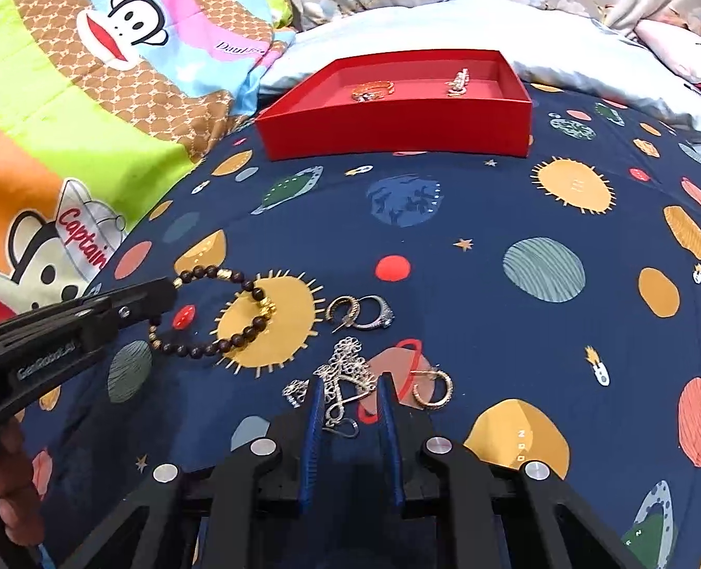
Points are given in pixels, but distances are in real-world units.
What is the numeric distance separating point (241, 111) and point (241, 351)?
45.3cm

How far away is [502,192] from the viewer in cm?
20.1

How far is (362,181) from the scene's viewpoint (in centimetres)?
24.0

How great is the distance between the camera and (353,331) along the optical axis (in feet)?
0.53

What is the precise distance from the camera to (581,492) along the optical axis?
0.09 meters

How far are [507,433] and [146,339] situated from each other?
8.83 inches

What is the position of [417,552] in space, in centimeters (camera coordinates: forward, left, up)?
(9.0, -2.6, -10.2)

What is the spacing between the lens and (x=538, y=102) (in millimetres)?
292

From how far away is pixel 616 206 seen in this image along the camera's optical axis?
0.17m

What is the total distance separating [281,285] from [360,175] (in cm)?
11.3

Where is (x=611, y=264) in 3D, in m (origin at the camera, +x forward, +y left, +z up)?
(0.145, -0.154, 0.015)

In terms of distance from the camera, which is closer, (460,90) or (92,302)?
(92,302)

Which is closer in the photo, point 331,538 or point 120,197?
point 331,538

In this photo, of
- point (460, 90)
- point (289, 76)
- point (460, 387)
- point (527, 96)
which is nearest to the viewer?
point (460, 387)

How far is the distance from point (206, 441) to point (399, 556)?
107mm

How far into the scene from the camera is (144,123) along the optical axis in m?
0.35

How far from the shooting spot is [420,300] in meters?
0.16
